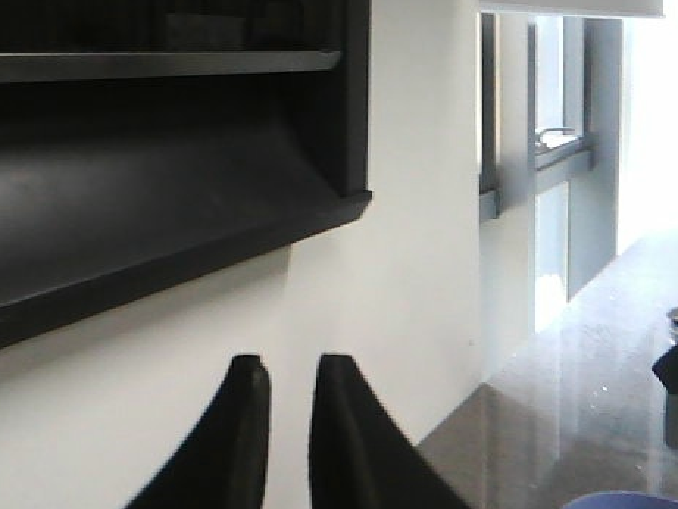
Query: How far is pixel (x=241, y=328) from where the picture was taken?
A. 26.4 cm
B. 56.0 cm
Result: B.
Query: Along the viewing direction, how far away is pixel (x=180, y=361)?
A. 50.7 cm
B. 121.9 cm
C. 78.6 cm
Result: A.
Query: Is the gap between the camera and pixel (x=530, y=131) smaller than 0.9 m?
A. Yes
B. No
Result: B.
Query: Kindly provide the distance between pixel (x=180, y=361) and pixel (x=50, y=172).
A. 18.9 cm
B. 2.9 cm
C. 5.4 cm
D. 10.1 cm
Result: A.
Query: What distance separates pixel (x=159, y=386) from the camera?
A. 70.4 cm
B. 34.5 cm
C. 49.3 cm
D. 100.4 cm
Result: C.
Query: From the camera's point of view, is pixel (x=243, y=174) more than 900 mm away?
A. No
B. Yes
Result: A.
